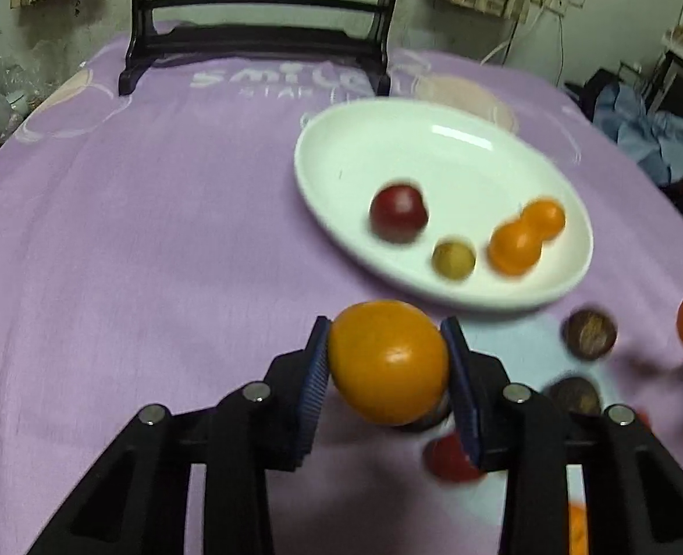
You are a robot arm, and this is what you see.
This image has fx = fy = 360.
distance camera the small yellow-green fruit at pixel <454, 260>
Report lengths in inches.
8.1 in.
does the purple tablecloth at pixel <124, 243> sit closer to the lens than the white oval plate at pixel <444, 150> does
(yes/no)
Yes.
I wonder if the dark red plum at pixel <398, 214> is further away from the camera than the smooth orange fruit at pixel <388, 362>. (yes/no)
Yes.
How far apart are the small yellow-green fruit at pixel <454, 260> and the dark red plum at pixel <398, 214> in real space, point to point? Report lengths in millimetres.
44 mm.
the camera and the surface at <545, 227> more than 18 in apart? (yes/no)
No.
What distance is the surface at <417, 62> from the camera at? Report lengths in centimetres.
49.1 cm.
